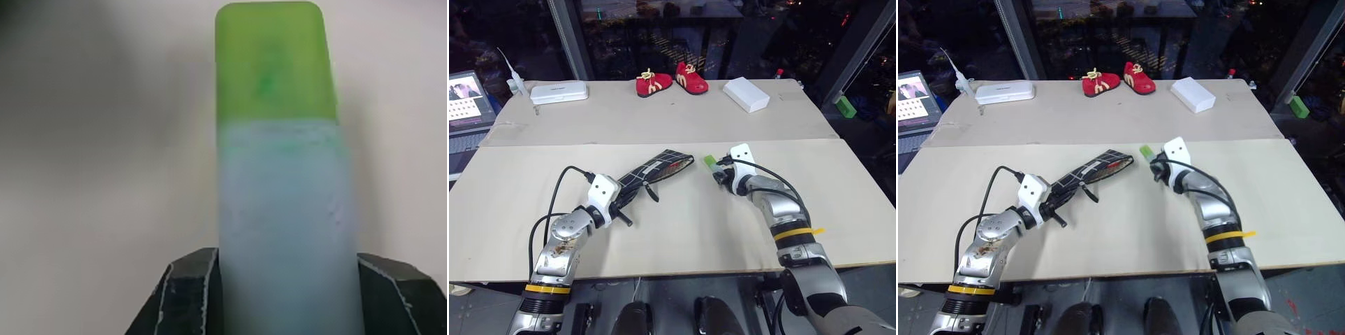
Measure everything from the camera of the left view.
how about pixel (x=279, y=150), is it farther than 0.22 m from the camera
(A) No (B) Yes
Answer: (A)
